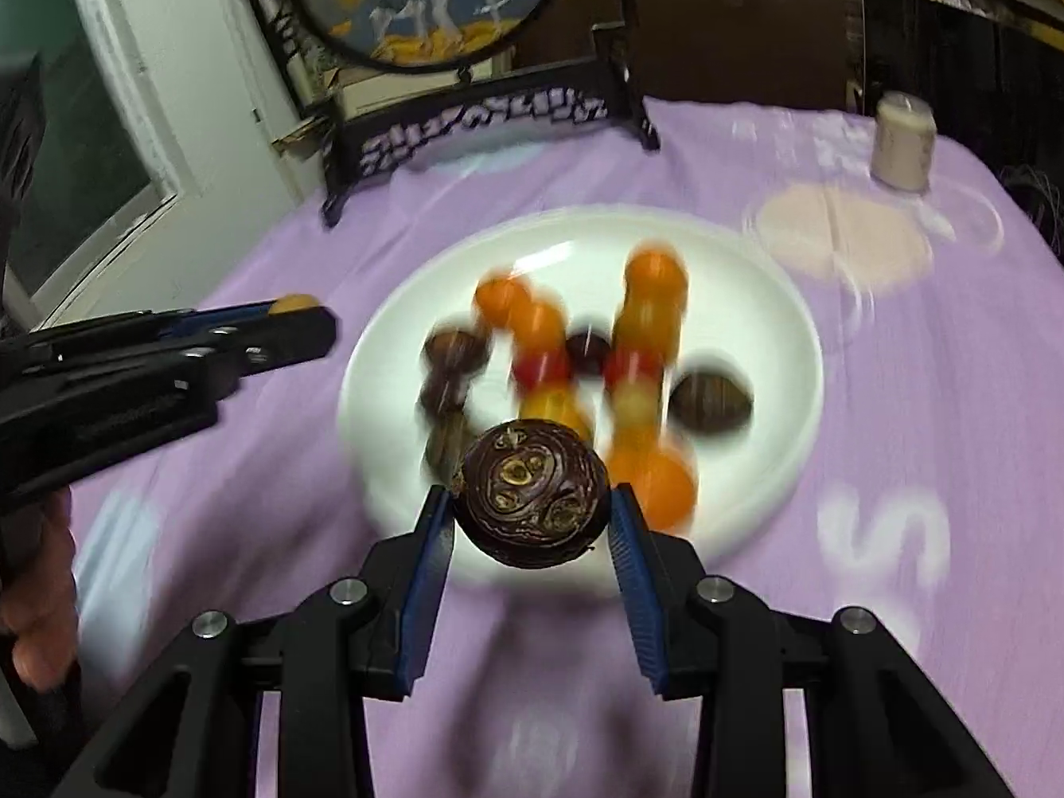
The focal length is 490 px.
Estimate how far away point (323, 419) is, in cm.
28.3
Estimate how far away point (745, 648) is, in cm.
6.2
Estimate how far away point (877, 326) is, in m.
0.251
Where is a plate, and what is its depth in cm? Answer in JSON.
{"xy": [746, 316], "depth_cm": 26.0}
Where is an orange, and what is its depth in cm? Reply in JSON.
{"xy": [499, 294], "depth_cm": 28.7}
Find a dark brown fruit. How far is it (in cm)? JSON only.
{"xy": [530, 488], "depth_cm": 11.2}
